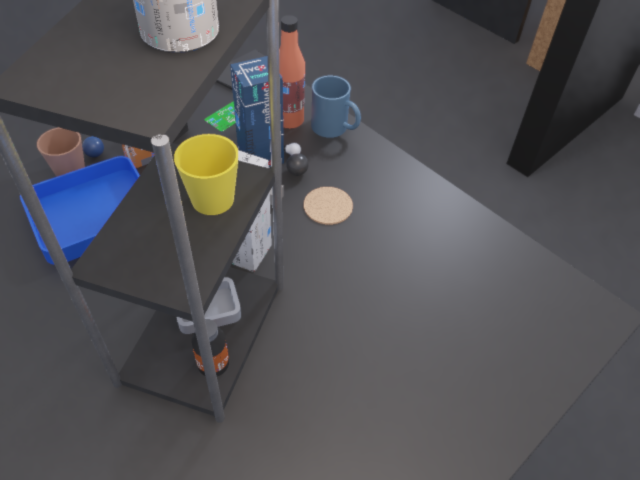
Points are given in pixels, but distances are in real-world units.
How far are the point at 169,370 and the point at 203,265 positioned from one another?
269 millimetres

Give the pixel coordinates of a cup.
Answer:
[204,163]

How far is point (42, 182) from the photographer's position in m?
1.14

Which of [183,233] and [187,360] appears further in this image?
[187,360]

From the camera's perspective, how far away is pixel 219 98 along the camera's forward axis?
53.50 inches

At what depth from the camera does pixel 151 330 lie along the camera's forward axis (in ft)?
3.19

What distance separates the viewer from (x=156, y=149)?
493 millimetres

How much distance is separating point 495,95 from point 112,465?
2.25 m

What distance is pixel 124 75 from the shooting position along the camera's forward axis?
1.783ft

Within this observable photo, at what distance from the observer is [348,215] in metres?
1.15

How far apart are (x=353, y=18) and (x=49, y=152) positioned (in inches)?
83.39

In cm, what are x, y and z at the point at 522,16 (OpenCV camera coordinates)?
(89.5, -98.8, 278.1)

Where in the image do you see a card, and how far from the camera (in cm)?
[223, 117], 131.9 cm

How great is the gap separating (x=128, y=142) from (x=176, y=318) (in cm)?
52.7

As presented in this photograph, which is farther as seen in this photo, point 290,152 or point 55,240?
point 290,152

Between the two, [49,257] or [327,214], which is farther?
[327,214]

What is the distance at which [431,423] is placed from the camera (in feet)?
2.99

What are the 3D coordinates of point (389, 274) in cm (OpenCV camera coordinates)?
(11.9, 5.9, 107.7)

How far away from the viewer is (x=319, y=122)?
1269 millimetres
